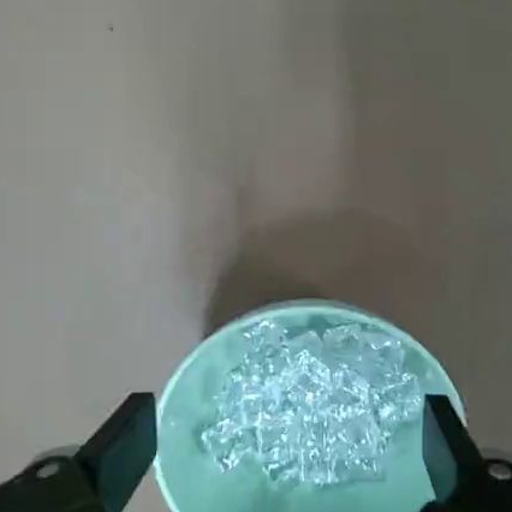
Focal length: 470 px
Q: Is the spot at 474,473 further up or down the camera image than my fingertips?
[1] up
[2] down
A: [2] down
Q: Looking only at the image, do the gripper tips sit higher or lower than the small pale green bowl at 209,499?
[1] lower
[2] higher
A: [2] higher
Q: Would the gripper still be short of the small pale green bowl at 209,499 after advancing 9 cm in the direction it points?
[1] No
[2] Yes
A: [1] No
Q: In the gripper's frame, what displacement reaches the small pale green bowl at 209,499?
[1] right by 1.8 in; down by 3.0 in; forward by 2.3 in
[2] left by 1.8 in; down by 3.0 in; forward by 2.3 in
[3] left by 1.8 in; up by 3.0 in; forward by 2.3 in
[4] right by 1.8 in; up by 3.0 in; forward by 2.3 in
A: [2] left by 1.8 in; down by 3.0 in; forward by 2.3 in
